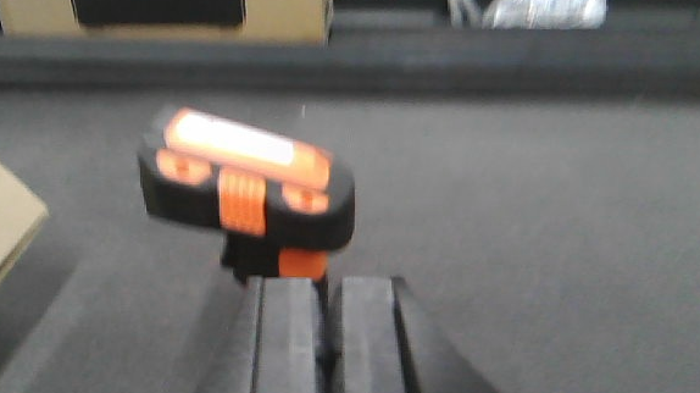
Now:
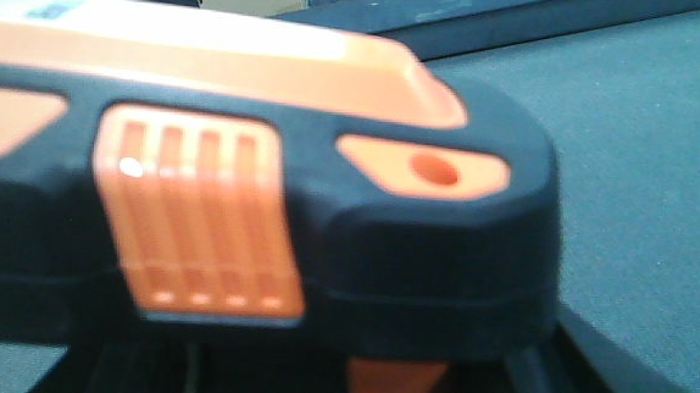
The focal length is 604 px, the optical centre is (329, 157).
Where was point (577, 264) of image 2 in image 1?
[438, 257]
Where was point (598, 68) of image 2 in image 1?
[522, 130]
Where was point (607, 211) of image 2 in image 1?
[472, 230]
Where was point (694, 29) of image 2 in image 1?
[605, 112]
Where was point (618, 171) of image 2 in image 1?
[492, 207]
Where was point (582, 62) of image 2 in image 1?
[514, 123]
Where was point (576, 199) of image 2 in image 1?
[458, 219]
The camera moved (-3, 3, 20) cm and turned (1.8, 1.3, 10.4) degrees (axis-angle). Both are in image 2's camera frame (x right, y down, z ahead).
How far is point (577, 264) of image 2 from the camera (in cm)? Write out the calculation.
Same point in image 1: (438, 257)
Lens distortion: small
With the camera's turn undone = (438, 257) rotated by (-1.8, -1.3, -10.4) degrees = (442, 256)
Shift in x = 442 - 577 = -135 px
Pixels from centre = 442 - 329 = 113 px
Depth = (focal length · move right - pixels from centre · move ahead) / shift = (604 · (-3) - 113 · 20) / (-135) = (-1812 - 2260) / (-135) = -4072 / (-135) = 30.2 cm
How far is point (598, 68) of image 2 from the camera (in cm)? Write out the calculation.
Same point in image 1: (522, 130)
Lens distortion: small
With the camera's turn undone = (522, 130) rotated by (-1.8, -1.3, -10.4) degrees = (501, 116)
Shift in x = 501 - 598 = -97 px
Pixels from centre = 501 - 329 = 172 px
Depth = (focal length · move right - pixels from centre · move ahead) / shift = (604 · (-3) - 172 · 20) / (-97) = (-1812 - 3440) / (-97) = -5252 / (-97) = 54.1 cm
